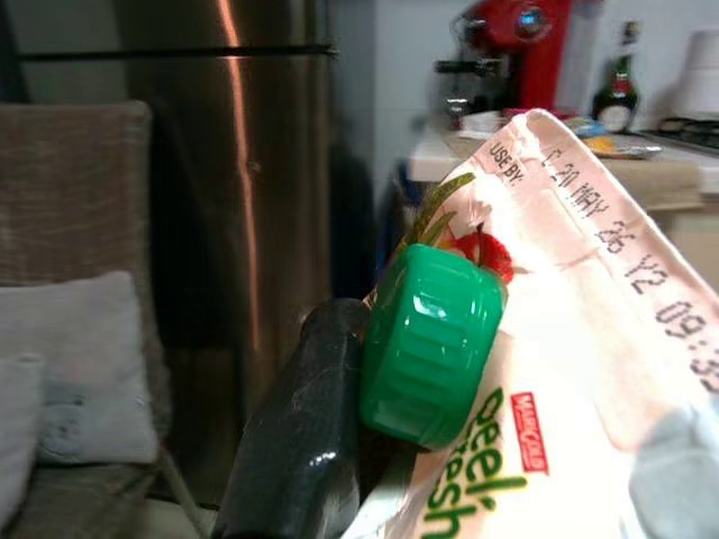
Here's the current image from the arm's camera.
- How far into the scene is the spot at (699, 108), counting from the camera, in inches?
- 35.3 in.
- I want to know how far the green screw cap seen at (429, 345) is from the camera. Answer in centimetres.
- 6.2 cm.
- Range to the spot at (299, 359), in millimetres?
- 70 mm.
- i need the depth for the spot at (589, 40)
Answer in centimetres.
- 91.7 cm.
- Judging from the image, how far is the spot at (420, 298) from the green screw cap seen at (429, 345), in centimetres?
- 0.7 cm.
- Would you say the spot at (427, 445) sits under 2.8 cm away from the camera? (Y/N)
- N.
